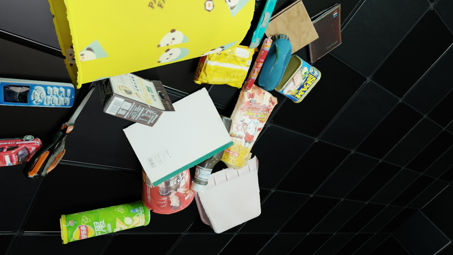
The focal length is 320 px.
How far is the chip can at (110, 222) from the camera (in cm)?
85.6
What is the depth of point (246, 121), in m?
0.801
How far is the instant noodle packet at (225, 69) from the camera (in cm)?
71.1
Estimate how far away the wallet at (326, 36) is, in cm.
79.3
